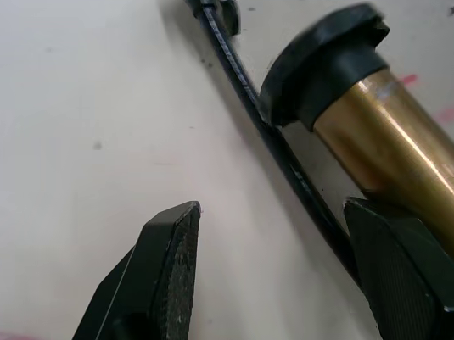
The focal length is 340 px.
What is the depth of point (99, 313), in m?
0.061
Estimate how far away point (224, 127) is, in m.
0.130
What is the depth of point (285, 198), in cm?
11.9
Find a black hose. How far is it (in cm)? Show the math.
Location: (294, 173)
Opposite edges: (201, 9), (358, 279)
Size in the image = √((358 - 201)² + (279 - 9)²) = 312 px
Real size ≈ 11.2 cm
Depth = focal length × real size / size in the image = 340 × 11.2 / 312 = 12.2 cm
